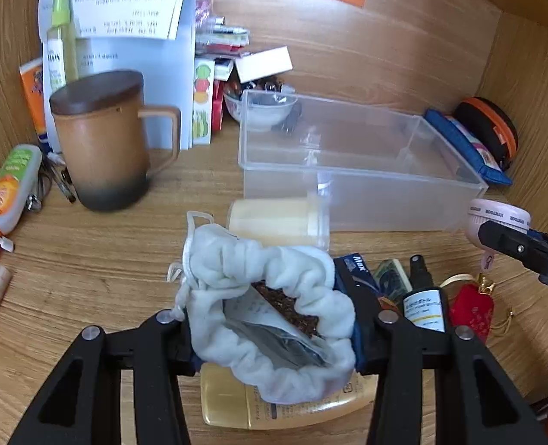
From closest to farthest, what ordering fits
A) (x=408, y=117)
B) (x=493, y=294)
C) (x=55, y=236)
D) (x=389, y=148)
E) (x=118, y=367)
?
(x=118, y=367) < (x=55, y=236) < (x=493, y=294) < (x=408, y=117) < (x=389, y=148)

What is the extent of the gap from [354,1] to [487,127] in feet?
1.03

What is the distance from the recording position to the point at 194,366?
0.228 ft

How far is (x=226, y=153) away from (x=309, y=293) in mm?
266

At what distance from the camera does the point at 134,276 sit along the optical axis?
0.602 ft

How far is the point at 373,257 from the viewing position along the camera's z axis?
23.2 centimetres

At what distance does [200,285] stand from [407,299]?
15.5cm

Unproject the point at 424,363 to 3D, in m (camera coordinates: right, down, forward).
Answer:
(0.046, 0.045, 0.065)

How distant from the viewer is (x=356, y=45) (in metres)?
0.34

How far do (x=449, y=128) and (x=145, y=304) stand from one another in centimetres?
51.0

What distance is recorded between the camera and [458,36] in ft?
1.03

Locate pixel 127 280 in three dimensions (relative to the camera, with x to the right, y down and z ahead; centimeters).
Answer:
(-11.3, 4.7, 17.9)

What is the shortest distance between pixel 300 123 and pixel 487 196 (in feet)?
1.16

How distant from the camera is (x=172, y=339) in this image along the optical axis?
0.243ft

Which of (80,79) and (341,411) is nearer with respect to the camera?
(341,411)

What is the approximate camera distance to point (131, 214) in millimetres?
224

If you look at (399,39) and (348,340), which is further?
(399,39)

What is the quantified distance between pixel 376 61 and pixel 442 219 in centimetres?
29.4

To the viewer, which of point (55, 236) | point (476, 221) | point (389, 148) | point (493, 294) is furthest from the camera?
point (389, 148)

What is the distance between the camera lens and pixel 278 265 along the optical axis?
0.09 metres

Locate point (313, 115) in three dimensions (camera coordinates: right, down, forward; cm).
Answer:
(5.0, -13.5, 31.5)

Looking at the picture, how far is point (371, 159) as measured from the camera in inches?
13.88
